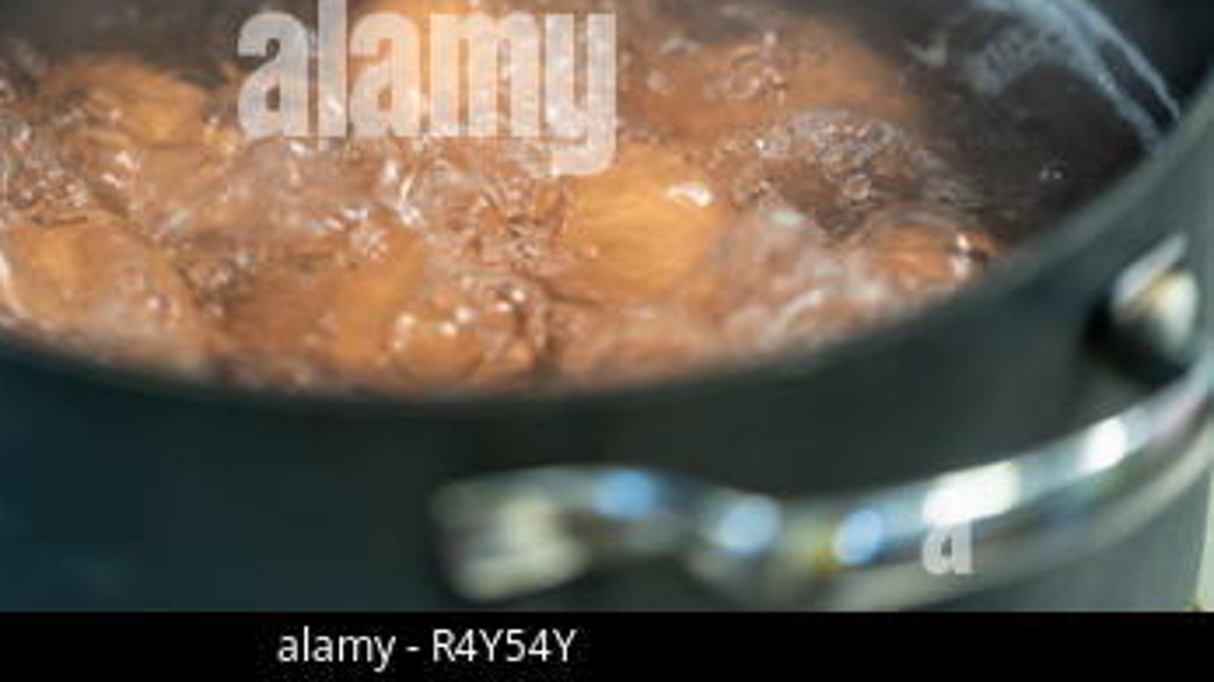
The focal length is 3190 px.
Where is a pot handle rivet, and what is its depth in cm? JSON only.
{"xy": [1156, 306], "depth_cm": 52.9}
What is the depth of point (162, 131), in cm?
69.1
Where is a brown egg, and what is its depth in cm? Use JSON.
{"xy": [96, 288], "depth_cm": 61.7}
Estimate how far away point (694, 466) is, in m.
0.500
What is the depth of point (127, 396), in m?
0.493
